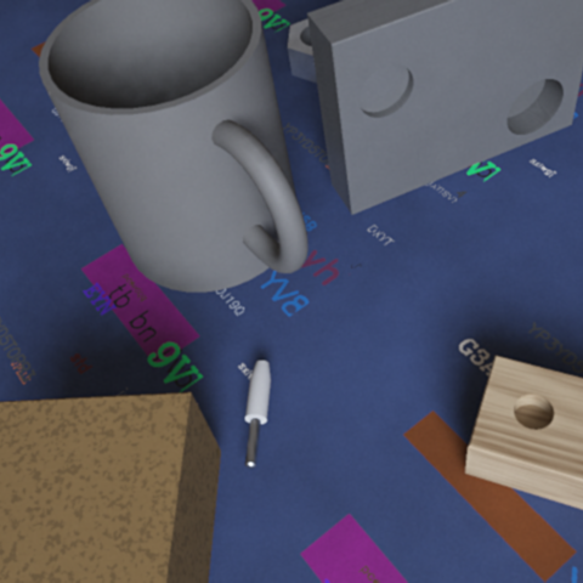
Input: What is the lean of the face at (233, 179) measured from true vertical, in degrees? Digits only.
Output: 0
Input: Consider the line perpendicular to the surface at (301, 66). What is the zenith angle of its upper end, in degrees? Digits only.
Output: 90
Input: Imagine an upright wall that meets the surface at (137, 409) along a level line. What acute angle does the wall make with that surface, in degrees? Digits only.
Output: 90
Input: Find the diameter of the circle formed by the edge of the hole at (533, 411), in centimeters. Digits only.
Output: 1.3
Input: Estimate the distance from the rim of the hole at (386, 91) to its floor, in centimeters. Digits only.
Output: 0.4
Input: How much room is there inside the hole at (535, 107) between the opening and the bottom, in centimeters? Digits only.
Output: 1.3
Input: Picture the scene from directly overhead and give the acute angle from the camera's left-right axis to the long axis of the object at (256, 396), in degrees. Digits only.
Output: 85
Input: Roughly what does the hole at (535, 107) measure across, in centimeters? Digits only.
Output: 2.9
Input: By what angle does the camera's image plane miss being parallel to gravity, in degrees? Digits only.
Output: 52
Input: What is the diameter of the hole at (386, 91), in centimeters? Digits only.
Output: 2.3
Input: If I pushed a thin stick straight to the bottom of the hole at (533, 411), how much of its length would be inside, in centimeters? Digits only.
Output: 0.7
